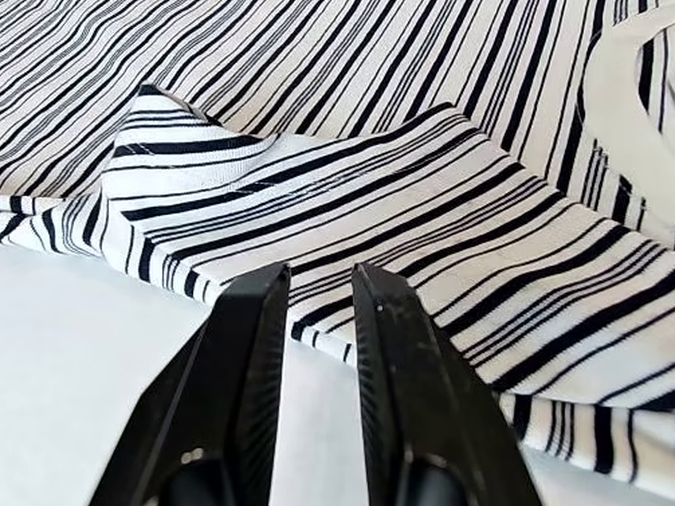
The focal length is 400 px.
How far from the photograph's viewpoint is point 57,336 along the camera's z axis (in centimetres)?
14.3

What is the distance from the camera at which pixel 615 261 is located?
0.410 ft

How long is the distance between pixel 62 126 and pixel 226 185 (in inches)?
4.60

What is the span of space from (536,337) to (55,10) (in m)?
0.351

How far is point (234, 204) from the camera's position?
14.9 cm

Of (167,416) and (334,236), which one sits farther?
(334,236)

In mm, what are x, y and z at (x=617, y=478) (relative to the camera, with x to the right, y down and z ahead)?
(67, 54, 97)

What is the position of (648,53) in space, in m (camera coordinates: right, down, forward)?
(0.138, -0.089, 0.182)

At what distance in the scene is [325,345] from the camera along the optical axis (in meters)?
0.123

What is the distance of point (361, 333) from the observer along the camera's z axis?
80 mm

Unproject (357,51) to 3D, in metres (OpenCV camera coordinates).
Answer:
(0.010, -0.104, 0.212)

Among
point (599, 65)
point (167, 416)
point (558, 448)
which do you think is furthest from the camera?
point (599, 65)

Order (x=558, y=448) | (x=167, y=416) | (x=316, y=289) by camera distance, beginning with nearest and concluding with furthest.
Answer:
(x=167, y=416), (x=558, y=448), (x=316, y=289)

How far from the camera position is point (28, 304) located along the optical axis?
15.0cm

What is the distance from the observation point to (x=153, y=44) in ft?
0.775

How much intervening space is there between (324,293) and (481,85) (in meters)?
0.125

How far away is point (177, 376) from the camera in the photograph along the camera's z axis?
0.200ft

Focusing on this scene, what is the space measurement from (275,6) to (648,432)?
27.0 centimetres

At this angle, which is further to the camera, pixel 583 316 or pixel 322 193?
pixel 322 193

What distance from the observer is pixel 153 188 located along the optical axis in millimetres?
151

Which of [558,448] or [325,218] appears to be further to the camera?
[325,218]

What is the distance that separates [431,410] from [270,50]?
8.58 inches

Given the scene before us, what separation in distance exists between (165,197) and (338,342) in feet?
0.278
